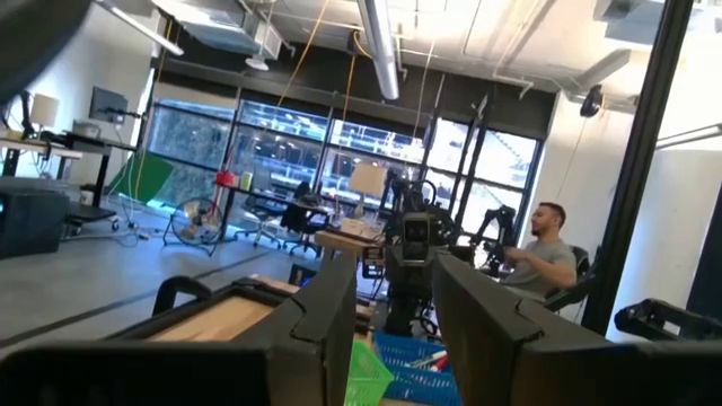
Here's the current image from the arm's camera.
Give me the direct distance from the spot at pixel (642, 362) to the spot at pixel (282, 191). Measure in m. Answer: About 4.85m, straight-line.
Which lies at the greater depth: the spot at pixel (475, 111) or the spot at pixel (436, 344)? Answer: The spot at pixel (475, 111) lies farther out.
More than 0.02m between the camera and the spot at pixel (642, 362)? Answer: yes
what depth is the spot at pixel (327, 151) at
Measure in m. Answer: It's 4.76m away.
What is the distance between the camera and the spot at pixel (305, 69)? Measure in m. Answer: About 4.88m.
